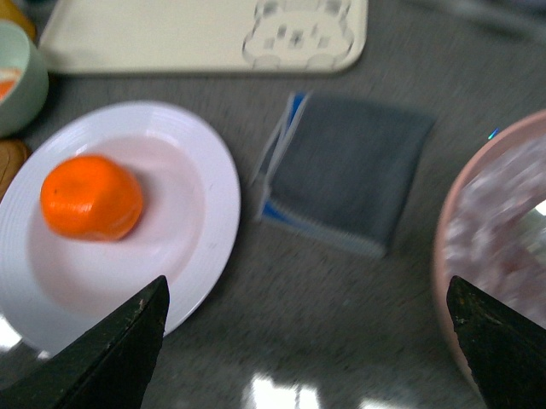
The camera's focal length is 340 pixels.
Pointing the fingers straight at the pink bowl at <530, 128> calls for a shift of 5.3in right and 0.6in up.
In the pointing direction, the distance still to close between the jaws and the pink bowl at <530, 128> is 4.3in.
